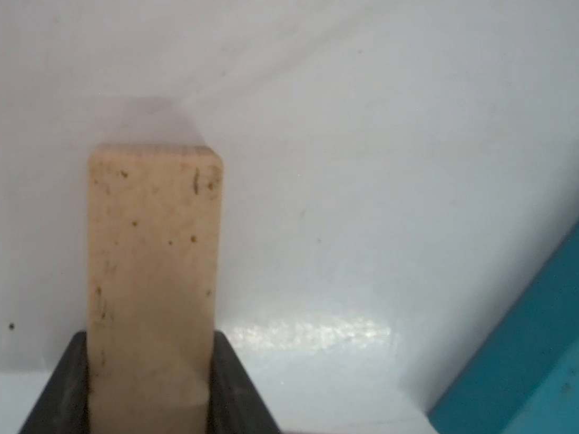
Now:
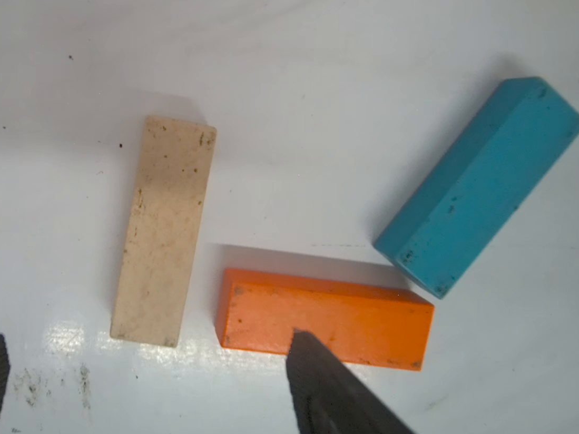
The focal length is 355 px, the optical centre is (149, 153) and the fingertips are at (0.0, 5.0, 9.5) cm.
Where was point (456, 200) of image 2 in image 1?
[574, 374]
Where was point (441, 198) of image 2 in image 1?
[549, 370]
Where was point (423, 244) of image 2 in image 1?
out of view
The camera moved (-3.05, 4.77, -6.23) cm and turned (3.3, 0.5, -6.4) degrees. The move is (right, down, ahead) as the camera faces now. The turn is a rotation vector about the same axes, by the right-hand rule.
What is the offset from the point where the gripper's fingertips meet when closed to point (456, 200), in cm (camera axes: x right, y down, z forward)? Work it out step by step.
Same point in image 1: (574, 374)
Lens distortion: small
With the camera's turn undone = (574, 374) rotated by (-3.3, -0.5, 6.4) degrees = (555, 449)
Disparity in y = 449 − 200 = 249 px
Pixels from centre = 449 − 153 = 296 px
Depth = (focal length × move down − pixels from centre × move ahead) / disparity = (355 × 4.77 − 296 × (-6.23)) / 249 = (1693.35 − (-1844.08)) / 249 = 3537.43 / 249 = 14.2 cm
Right of the camera = (x − centre x) × depth / focal length = (456 − 149) × 14.2 / 355 = 12.3 cm
Down from the camera = (y − centre y) × depth / focal length = (200 − 153) × 14.2 / 355 = 1.9 cm
From the fingertips = (right, down, depth) − fingertips = (12.3, 1.9, 14.2) − (0.0, 5.0, 9.5) = (12.3, -3.1, 4.7) cm
Is that point where the fingertips would close? no
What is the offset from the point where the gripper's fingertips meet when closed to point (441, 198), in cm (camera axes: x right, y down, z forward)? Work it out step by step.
Same point in image 1: (549, 370)
Lens distortion: small
With the camera's turn undone = (549, 370) rotated by (-3.3, -0.5, 6.4) degrees = (530, 442)
Disparity in y = 442 − 198 = 244 px
Pixels from centre = 442 − 153 = 289 px
Depth = (focal length × move down − pixels from centre × move ahead) / disparity = (355 × 4.77 − 289 × (-6.23)) / 244 = (1693.35 − (-1800.47)) / 244 = 3493.82 / 244 = 14.3 cm
Right of the camera = (x − centre x) × depth / focal length = (441 − 149) × 14.3 / 355 = 11.8 cm
Down from the camera = (y − centre y) × depth / focal length = (198 − 153) × 14.3 / 355 = 1.8 cm
From the fingertips = (right, down, depth) − fingertips = (11.8, 1.8, 14.3) − (0.0, 5.0, 9.5) = (11.8, -3.2, 4.8) cm
Is that point where the fingertips would close? no
